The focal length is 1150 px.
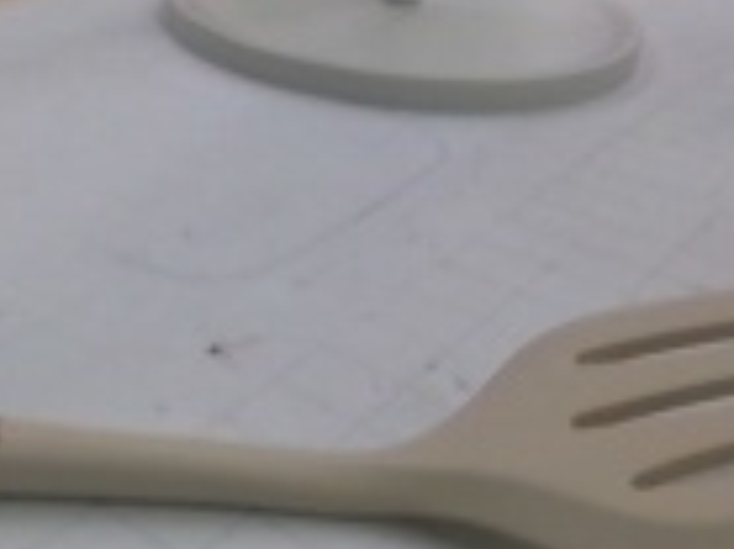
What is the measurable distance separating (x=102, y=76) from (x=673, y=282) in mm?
221

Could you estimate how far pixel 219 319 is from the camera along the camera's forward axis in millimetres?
292

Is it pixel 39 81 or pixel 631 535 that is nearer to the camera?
pixel 631 535

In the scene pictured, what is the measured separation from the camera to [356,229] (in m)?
0.34

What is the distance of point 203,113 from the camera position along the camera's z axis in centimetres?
40.7

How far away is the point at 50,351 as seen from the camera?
0.889 feet

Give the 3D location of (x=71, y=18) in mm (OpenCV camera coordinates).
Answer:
(-129, -112, 485)

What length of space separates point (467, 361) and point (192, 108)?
0.563ft

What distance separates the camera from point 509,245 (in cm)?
34.7

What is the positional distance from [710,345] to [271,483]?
0.10m

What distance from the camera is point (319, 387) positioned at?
27.2 cm

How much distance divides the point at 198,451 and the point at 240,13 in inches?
10.97

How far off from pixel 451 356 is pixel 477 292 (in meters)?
0.03

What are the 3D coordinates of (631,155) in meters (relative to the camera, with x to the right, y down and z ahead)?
(0.090, -0.042, 0.416)

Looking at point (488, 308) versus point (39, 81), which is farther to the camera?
point (39, 81)

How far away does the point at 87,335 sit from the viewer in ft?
0.92

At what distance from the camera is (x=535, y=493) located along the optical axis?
22.1 centimetres

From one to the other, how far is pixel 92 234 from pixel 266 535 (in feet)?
0.42

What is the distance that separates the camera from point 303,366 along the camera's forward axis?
27.9cm

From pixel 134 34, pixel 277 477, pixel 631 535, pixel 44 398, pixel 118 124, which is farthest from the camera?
pixel 134 34

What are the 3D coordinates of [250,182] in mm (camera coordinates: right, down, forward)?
(-38, -29, 363)

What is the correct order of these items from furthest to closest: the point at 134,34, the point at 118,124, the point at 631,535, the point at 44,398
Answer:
the point at 134,34
the point at 118,124
the point at 44,398
the point at 631,535

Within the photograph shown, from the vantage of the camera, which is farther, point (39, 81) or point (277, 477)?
point (39, 81)
